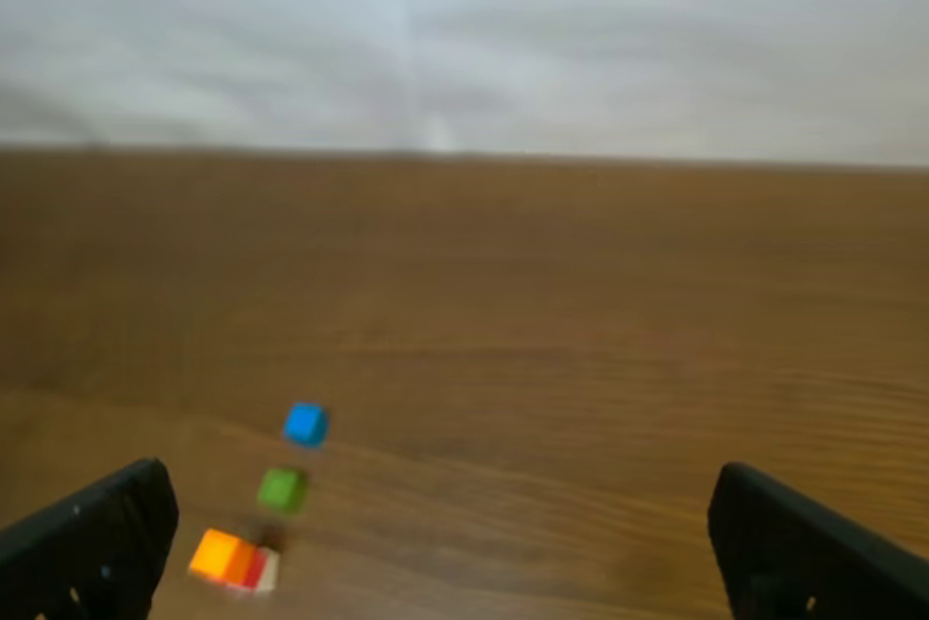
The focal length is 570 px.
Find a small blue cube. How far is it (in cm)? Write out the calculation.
Location: (308, 422)
Endpoints: (301, 445), (312, 405)
Apparent size = √((312 - 301)² + (445 - 405)²) = 41 px
Real size ≈ 3.5 cm
Depth = focal length · real size / apparent size = 570 · 3.5 / 41 = 48.7 cm
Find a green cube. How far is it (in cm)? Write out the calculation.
Location: (281, 491)
Endpoints: (276, 509), (289, 468)
Apparent size = √((289 - 276)² + (509 - 468)²) = 43 px
Real size ≈ 3.4 cm
Depth = focal length · real size / apparent size = 570 · 3.4 / 43 = 45.1 cm
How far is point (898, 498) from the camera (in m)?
0.403
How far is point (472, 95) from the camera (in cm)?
62.7
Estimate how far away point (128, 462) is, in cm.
52.0
